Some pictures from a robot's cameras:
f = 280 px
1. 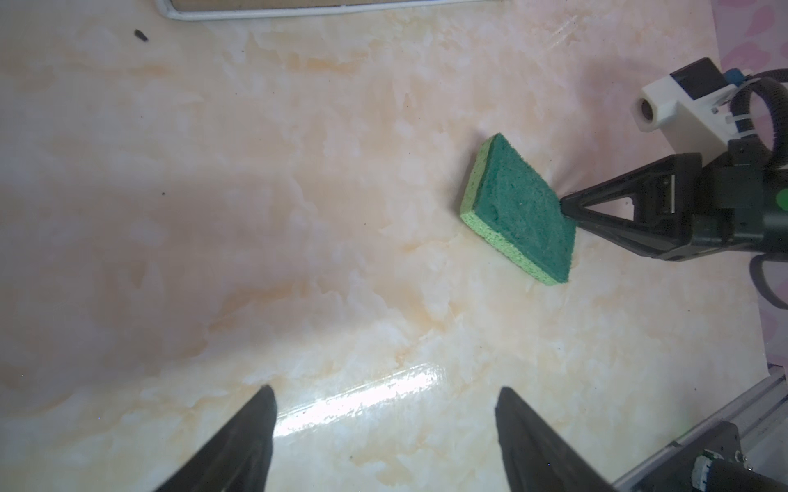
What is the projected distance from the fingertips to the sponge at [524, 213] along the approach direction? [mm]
roughly 149 mm
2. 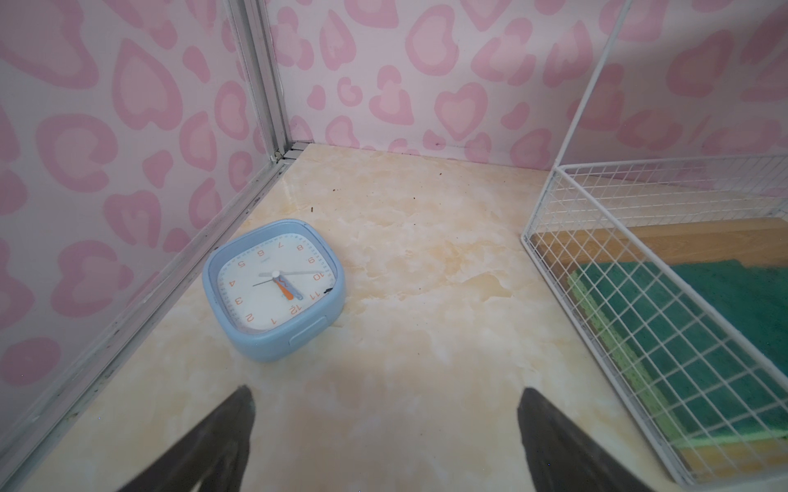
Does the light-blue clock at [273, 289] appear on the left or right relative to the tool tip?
left
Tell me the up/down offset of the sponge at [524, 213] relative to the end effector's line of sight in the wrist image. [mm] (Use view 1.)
8 mm up
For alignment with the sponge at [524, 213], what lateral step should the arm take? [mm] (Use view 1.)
113 mm right
